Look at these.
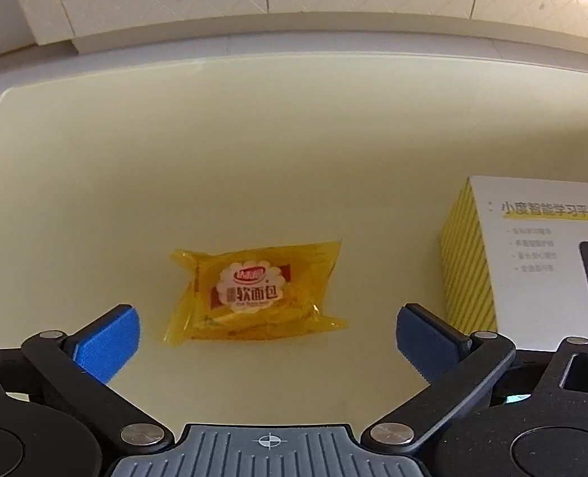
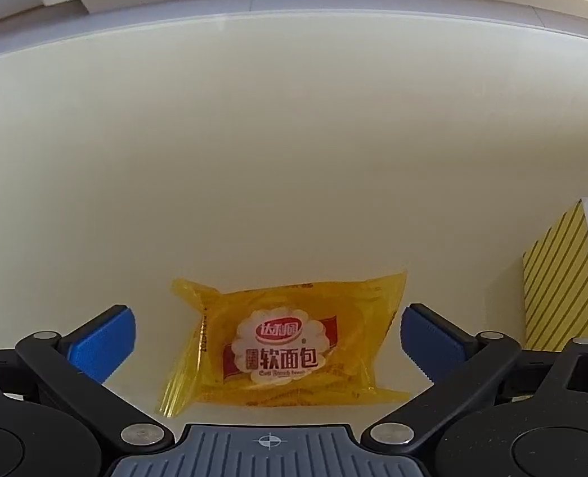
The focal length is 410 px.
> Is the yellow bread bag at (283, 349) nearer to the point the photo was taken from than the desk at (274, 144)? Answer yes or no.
yes
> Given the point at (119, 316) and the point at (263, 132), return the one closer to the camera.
the point at (119, 316)
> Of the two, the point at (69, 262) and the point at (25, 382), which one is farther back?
the point at (69, 262)
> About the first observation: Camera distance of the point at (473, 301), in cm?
23.0cm
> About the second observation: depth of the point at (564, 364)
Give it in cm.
7.5cm
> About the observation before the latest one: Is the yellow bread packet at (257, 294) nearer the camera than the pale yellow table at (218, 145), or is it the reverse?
the yellow bread packet
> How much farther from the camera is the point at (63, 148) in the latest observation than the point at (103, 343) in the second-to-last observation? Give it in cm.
16.6cm
